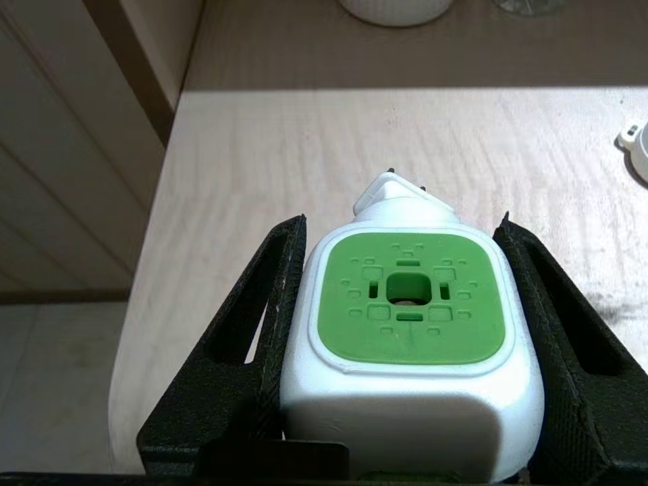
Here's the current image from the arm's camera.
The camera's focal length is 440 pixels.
* **deeper of the surface at (268, 214) and the surface at (147, 167):** the surface at (147, 167)
* **deeper of the surface at (602, 119) and the surface at (464, 38):** the surface at (464, 38)
* **deeper of the surface at (129, 204) and the surface at (418, 152):** the surface at (129, 204)
* **the surface at (495, 93) depth value:** 28.4 cm
* **the surface at (268, 214) → the surface at (129, 204) length:** 58.7 cm
